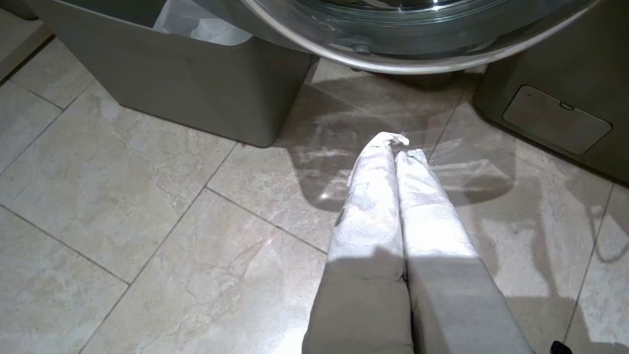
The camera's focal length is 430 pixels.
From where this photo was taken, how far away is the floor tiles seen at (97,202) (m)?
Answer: 0.824 m
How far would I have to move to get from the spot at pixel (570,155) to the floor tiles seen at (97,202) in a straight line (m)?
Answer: 0.886 m
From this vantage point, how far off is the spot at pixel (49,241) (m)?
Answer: 0.802 m
